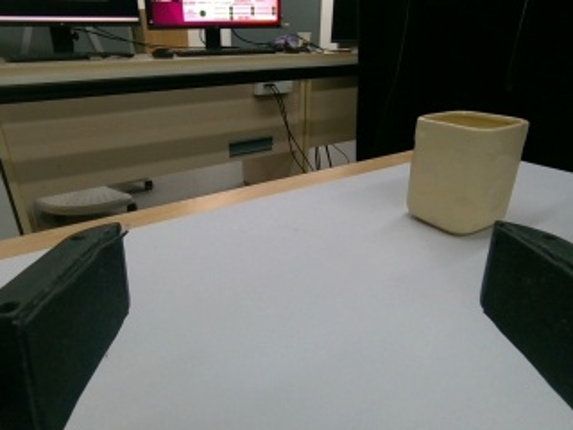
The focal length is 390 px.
Question: Which is closer to the camera if you compare pixel <111, 212> and pixel <11, 171>?
Answer: pixel <11, 171>

Question: How far is pixel <530, 326> from where the picture was taken, in mm? Number only.
Answer: 83

Question: Estimate how far from the lens pixel <307, 271> is. (in mm) Number only.
Answer: 339

Question: Can you measure pixel <473, 405> to pixel <299, 369>, in mm? Number only.
Answer: 96

Question: Find the distance between pixel <299, 369> and the camera. (in mm) Number only.
Answer: 237

